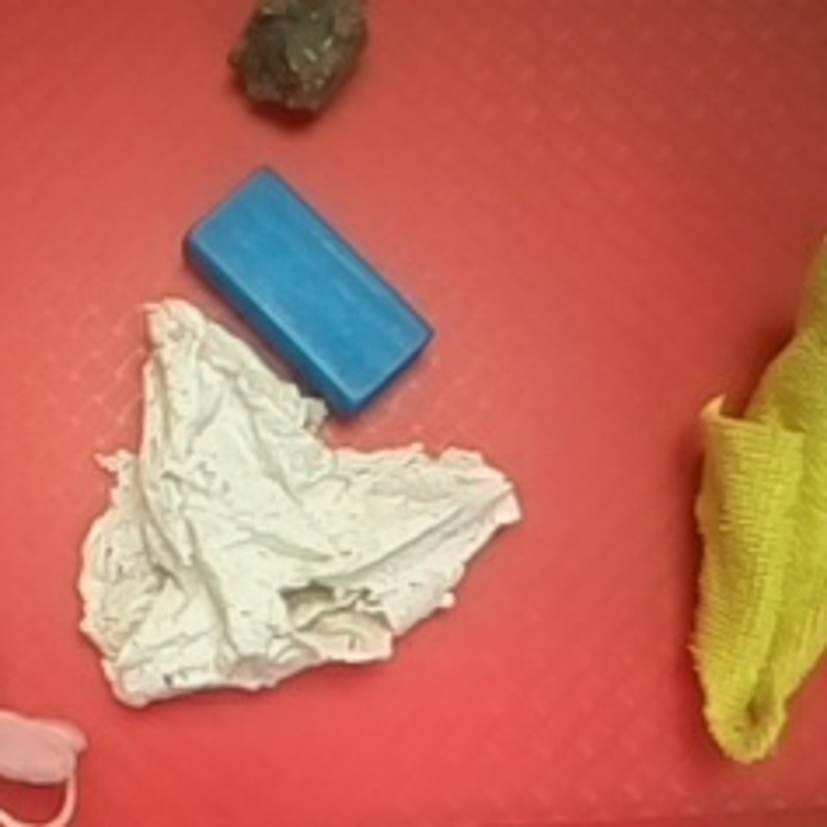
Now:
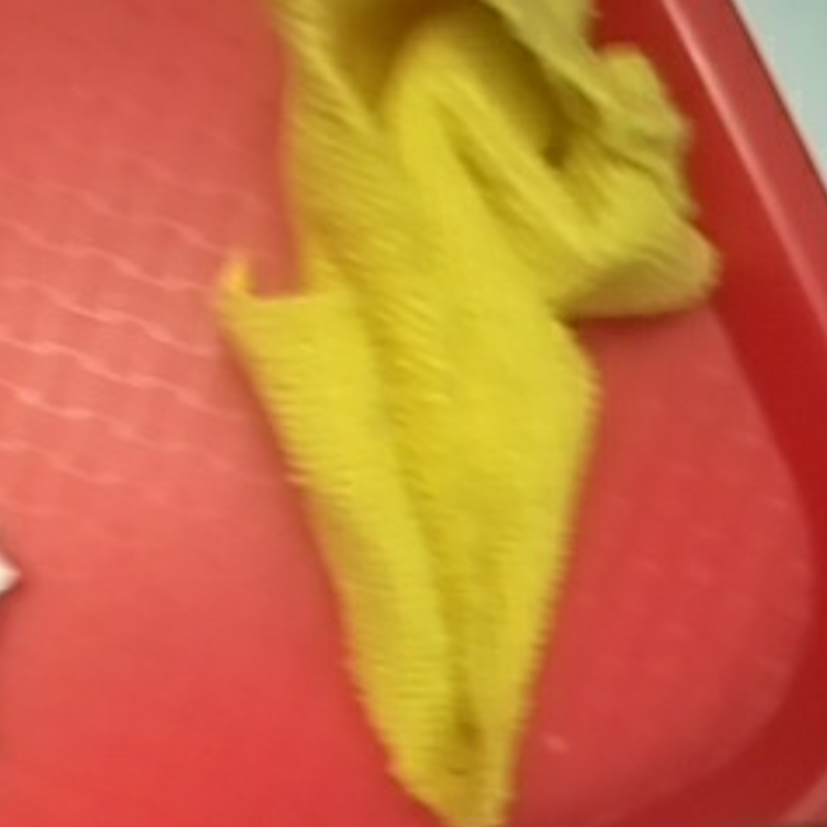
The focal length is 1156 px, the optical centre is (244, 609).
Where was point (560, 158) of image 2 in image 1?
out of view
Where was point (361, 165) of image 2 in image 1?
out of view
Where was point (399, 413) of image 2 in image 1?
[796, 514]
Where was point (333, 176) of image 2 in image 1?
[814, 378]
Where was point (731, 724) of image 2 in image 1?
out of view
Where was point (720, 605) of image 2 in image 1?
out of view
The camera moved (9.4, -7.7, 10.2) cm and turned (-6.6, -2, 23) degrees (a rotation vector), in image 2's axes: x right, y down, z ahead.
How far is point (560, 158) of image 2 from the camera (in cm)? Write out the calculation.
Same point in image 1: out of view, so can't triangulate
Estimated depth ~ 15.8 cm
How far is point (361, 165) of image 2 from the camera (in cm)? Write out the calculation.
Same point in image 1: out of view, so can't triangulate
Estimated depth ~ 14.8 cm
